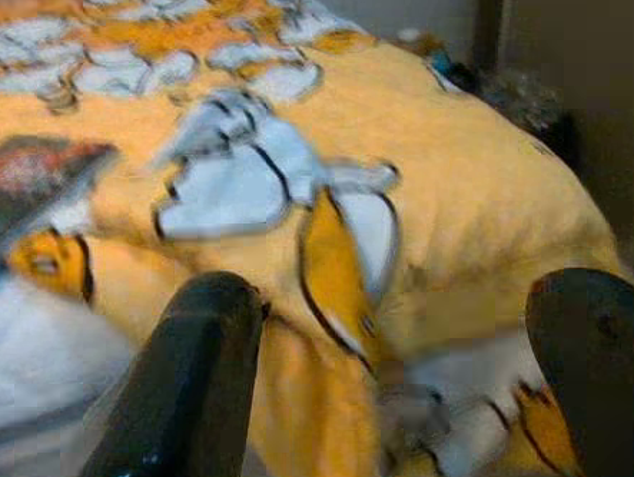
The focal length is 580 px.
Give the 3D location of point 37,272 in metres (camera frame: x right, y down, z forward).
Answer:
(-0.216, 0.028, 0.467)

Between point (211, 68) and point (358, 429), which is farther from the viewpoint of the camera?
point (211, 68)

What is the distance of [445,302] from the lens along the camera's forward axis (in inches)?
19.40

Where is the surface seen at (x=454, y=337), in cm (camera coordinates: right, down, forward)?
(12.0, 8.8, 50.2)

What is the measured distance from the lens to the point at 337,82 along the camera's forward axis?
2.462ft

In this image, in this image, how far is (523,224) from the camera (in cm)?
51.6

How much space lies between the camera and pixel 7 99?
747 mm

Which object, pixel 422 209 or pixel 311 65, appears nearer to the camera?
pixel 422 209

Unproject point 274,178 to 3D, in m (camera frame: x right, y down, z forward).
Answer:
(-0.036, -0.048, 0.492)

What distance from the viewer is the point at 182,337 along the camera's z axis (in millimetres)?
75

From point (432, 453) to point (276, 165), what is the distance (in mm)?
292

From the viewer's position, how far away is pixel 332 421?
1.428 ft

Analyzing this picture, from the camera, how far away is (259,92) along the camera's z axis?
0.751 meters

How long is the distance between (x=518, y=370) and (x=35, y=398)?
1.315 feet

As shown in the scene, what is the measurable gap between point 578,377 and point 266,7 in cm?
108.8

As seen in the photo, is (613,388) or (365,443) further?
(365,443)

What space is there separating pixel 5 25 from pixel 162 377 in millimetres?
1298

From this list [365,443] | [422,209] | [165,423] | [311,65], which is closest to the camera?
[165,423]

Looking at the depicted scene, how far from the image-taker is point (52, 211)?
52.8cm

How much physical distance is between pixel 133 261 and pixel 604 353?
41.7 cm

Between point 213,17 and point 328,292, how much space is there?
786 mm

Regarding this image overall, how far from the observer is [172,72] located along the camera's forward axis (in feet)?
2.754

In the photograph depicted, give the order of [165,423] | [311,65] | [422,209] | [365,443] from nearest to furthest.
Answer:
[165,423] → [365,443] → [422,209] → [311,65]
